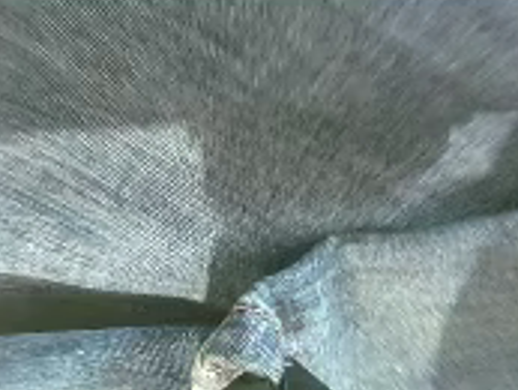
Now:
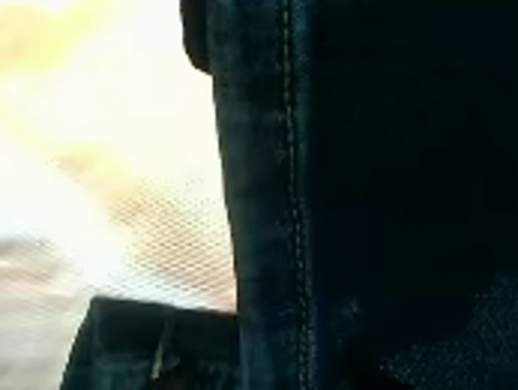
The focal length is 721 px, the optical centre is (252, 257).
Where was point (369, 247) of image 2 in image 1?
out of view
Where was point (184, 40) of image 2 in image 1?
out of view
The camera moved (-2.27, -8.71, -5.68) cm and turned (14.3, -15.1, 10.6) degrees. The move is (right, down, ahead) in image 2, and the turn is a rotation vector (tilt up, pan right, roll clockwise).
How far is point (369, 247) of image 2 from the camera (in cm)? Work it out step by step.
In image 1: out of view, so can't triangulate
Depth by eye: about 16.9 cm
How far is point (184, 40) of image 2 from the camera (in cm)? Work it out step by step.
In image 1: out of view, so can't triangulate
Depth by eye: about 16.8 cm
